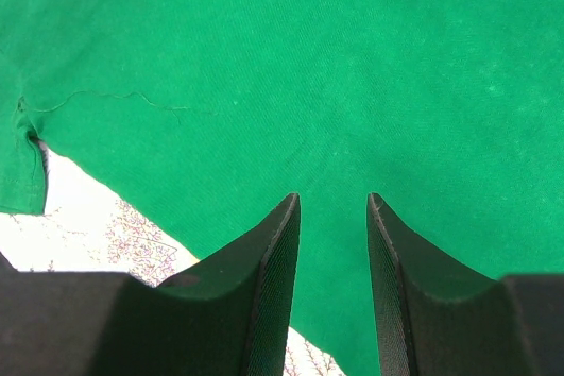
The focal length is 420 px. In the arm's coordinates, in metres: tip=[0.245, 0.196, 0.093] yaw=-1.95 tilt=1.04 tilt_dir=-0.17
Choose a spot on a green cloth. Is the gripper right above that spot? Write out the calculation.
Green cloth: at (225, 49)
Spot straight below the gripper: (382, 203)
Error right in the image ~ -0.099 m
Error up in the image ~ 0.096 m
Image right, in the arm's axes = (cos(yaw), sin(yaw)) = (cos(-1.95), sin(-1.95)) = (-0.370, -0.929)
Image up, in the arm's axes = (-sin(yaw), cos(yaw)) = (0.929, -0.370)
Move = error right * image right + error up * image up = -0.099 * (-0.370, -0.929) + 0.096 * (0.929, -0.370) = (0.126, 0.056) m
Goal = tip + move = (0.245, 0.196) + (0.126, 0.056) = (0.371, 0.252) m
Length of the move = sqrt(0.126**2 + 0.056**2) = 0.138 m
Lined up (within 0.02 m)? 0.138 >= 0.02, so no
